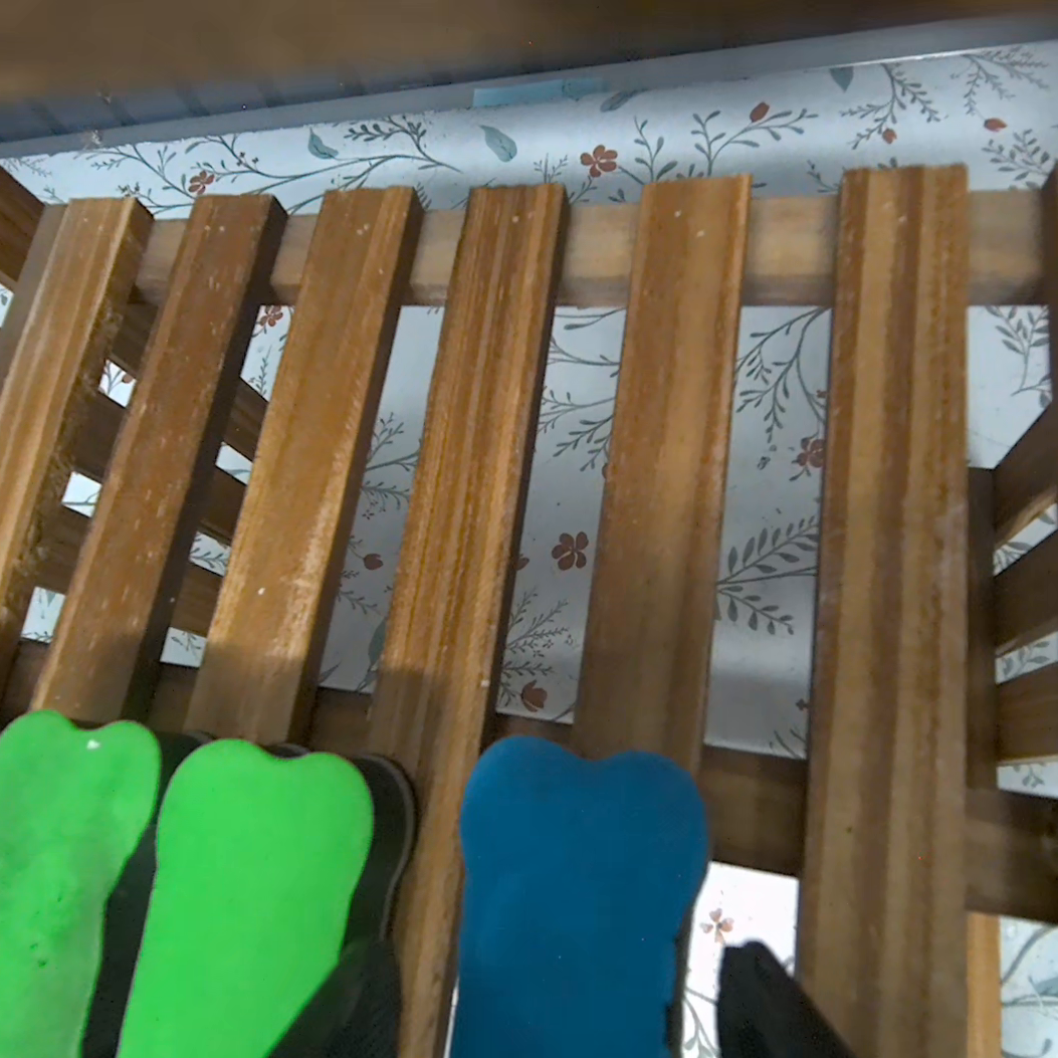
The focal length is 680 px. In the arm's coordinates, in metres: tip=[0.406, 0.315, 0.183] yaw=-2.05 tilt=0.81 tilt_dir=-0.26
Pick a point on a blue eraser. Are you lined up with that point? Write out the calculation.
Blue eraser: pixel (576, 887)
Where the gripper would land, going straight down: (567, 976)
Gap right in the image ≈ 0.002 m
Gap up in the image ≈ 0.011 m
Image right, in the arm's axes = (cos(yaw), sin(yaw)) = (cos(-2.05), sin(-2.05)) = (-0.461, -0.887)
Image up, in the arm's axes = (-sin(yaw), cos(yaw)) = (0.887, -0.461)
Move = gap right × image right + gap up × image up = 0.002 × (-0.461, -0.887) + 0.011 × (0.887, -0.461) = (0.009, -0.007) m
New position = tip + move = (0.406, 0.315) + (0.009, -0.007) = (0.415, 0.308) m
Length of the move = √(0.009² + (-0.007)²) = 0.011 m
Lined up (within 0.02 m)? 0.011 < 0.02, so yes
